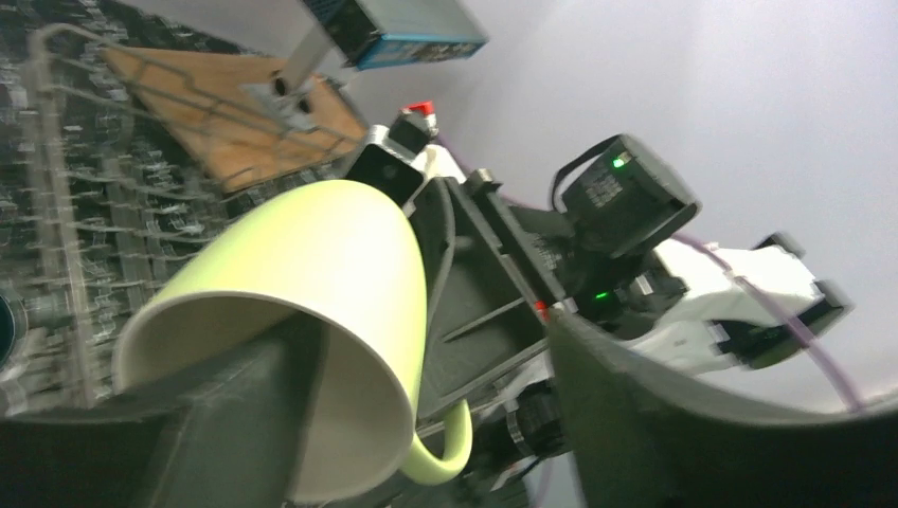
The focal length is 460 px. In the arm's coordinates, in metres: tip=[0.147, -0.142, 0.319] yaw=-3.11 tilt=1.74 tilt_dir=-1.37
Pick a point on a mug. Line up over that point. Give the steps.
Mug: at (319, 254)
Where the gripper would land: below the image
Offset right in the image ≈ -0.043 m
Offset up in the image ≈ -0.009 m, ignoring height (the point only appears above the landing spot because of the viewpoint)
Image right, in the arm's axes = (cos(yaw), sin(yaw)) = (cos(-3.11), sin(-3.11)) = (-1.000, -0.032)
Image up, in the arm's axes = (-sin(yaw), cos(yaw)) = (0.032, -1.000)
Move = offset right · image right + offset up · image up = -0.043 · (-1.000, -0.032) + (-0.009) · (0.032, -1.000) = (0.043, 0.010) m
Goal = tip + move = (0.147, -0.142) + (0.043, 0.010) = (0.190, -0.132) m
Distance to move = √(0.043² + 0.010²) = 0.044 m
Lined up before moving (within 0.02 m)? 0.044 ≥ 0.02, so no
